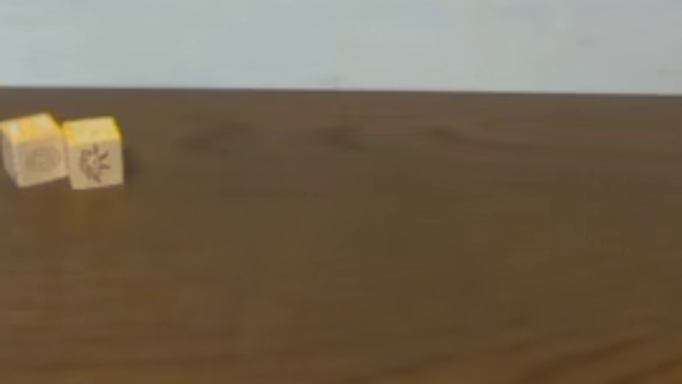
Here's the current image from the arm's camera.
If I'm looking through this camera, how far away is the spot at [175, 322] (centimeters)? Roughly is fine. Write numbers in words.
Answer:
Thirty-eight centimetres.
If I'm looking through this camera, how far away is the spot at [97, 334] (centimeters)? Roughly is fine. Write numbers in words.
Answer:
Thirty-seven centimetres.
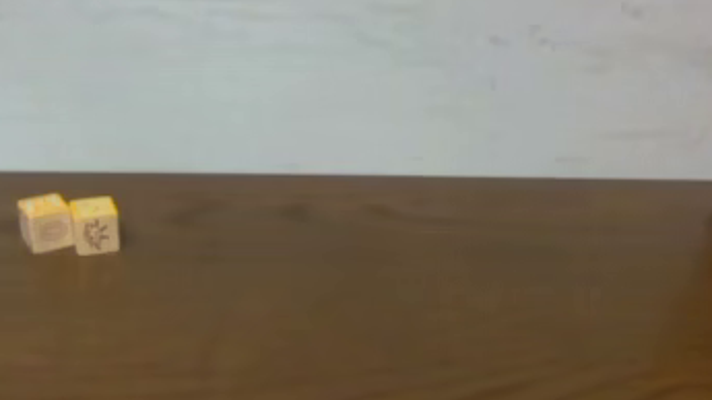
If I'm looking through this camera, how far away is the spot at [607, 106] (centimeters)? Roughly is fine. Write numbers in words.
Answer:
Sixty-five centimetres.
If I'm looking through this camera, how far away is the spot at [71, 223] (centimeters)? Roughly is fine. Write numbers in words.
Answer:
Forty-five centimetres.
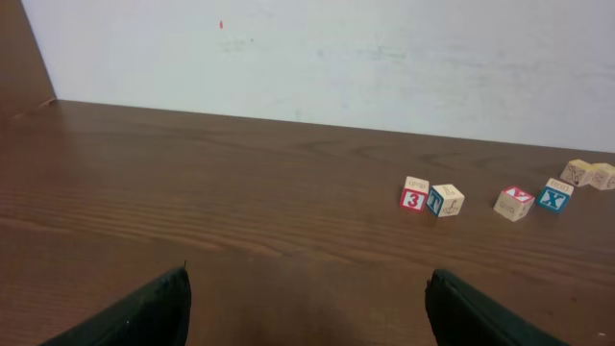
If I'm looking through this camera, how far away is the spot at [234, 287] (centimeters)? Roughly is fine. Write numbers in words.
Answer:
Twenty-eight centimetres.
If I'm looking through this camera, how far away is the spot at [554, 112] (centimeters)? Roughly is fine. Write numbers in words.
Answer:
Fifty-five centimetres.
